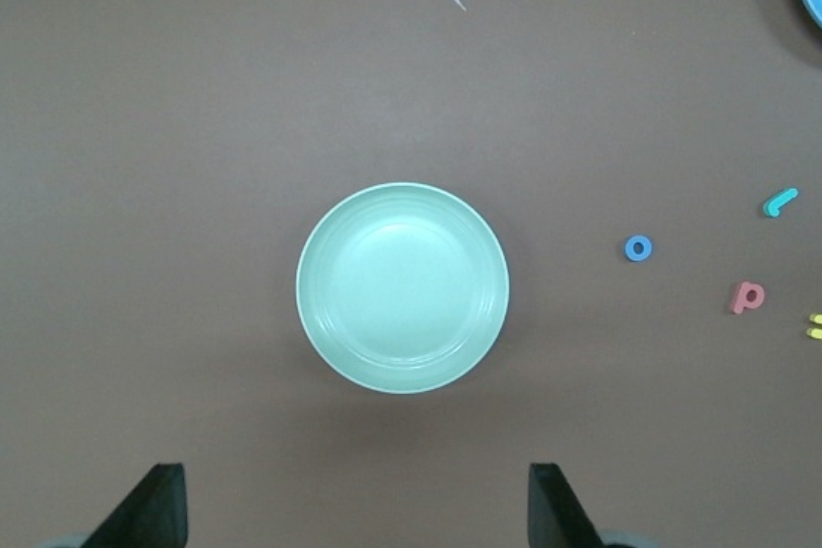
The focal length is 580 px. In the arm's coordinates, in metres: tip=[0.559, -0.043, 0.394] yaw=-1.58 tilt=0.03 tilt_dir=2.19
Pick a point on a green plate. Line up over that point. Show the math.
Green plate: at (402, 268)
Where the gripper would land: (396, 277)
Offset right in the image ≈ 0.006 m
Offset up in the image ≈ 0.008 m
Image right, in the arm's axes = (cos(yaw), sin(yaw)) = (cos(-1.58), sin(-1.58)) = (-0.009, -1.000)
Image up, in the arm's axes = (-sin(yaw), cos(yaw)) = (1.000, -0.009)
Move = offset right × image right + offset up × image up = 0.006 × (-0.009, -1.000) + 0.008 × (1.000, -0.009) = (0.008, -0.006) m
Target = tip + move = (0.559, -0.043) + (0.008, -0.006) = (0.567, -0.049) m
Length of the move = √(0.008² + (-0.006)²) = 0.010 m
Lined up before the move (within 0.02 m)? 0.010 < 0.02, so yes
